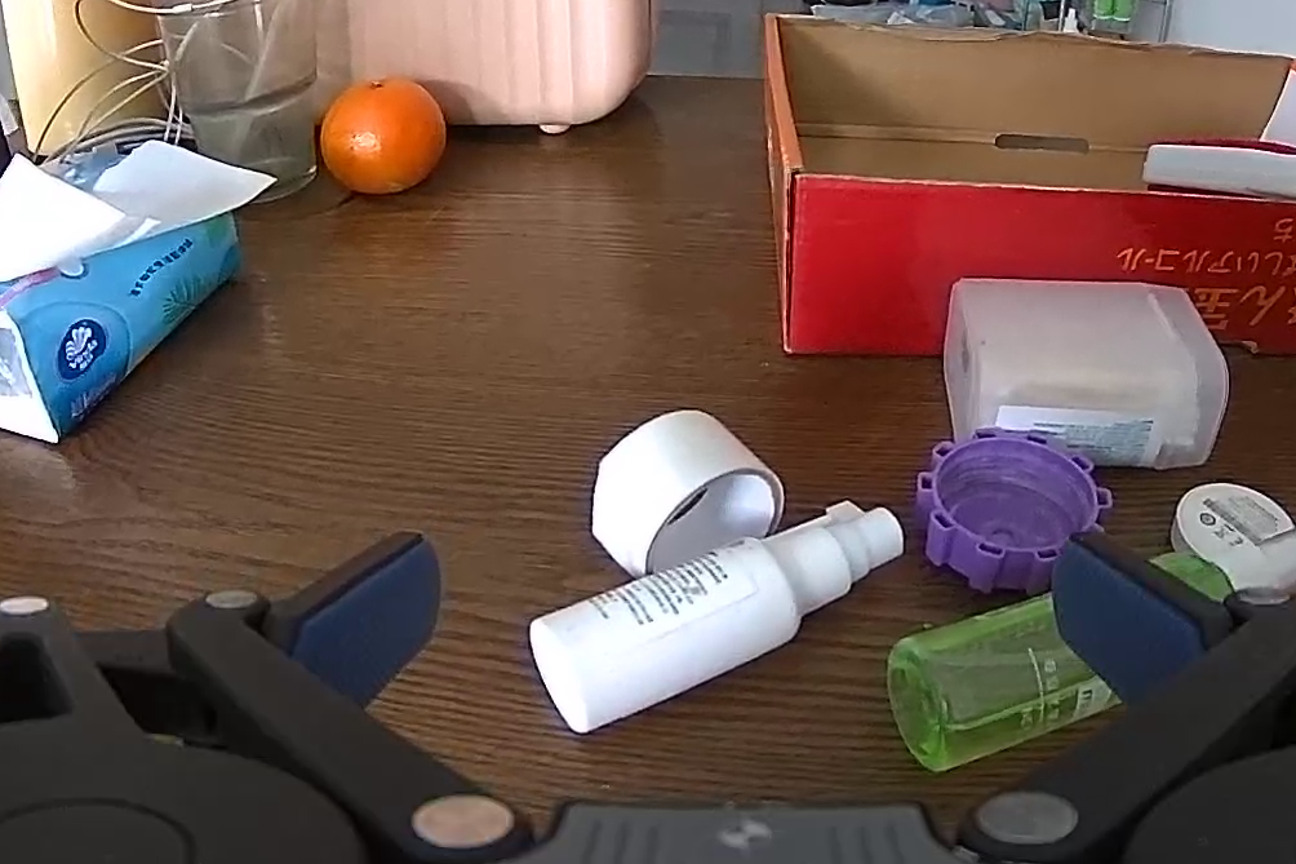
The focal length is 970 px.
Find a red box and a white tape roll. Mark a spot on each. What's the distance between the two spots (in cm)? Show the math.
Red box: at (900, 208), depth ≈ 31.1 cm
White tape roll: at (678, 488), depth ≈ 22.5 cm
Difference across the image ≈ 9.9 cm
Depth difference = 31.1 - 22.5 = 8.6 cm
Total distance = √(difference across the image² + depth difference²) = √(9.9² + 8.6²) = 13.1 cm
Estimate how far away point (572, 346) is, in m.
0.35
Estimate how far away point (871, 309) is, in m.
0.33
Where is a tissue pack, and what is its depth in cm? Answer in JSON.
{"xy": [26, 354], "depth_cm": 25.9}
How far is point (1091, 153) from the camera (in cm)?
53.1
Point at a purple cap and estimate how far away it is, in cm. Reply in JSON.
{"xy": [1001, 500], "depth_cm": 25.3}
